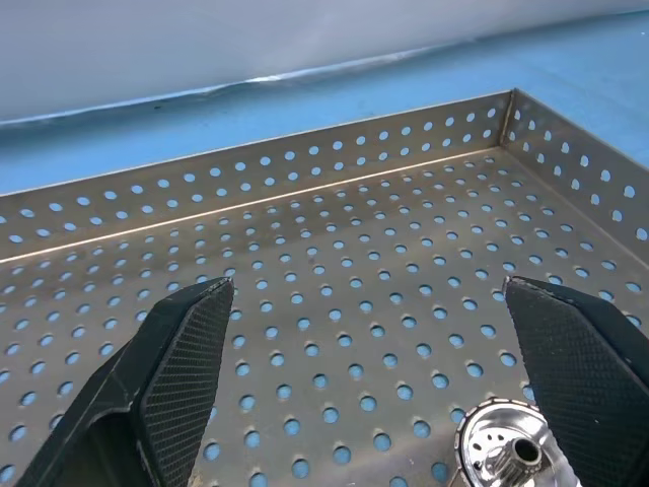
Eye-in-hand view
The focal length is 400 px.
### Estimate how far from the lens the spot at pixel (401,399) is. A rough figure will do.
20 cm

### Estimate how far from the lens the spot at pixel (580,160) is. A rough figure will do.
28 cm

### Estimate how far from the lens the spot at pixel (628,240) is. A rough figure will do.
26 cm

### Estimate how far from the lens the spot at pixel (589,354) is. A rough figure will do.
7 cm

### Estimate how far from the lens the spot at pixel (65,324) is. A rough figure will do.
25 cm

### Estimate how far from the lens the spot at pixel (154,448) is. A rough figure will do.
6 cm

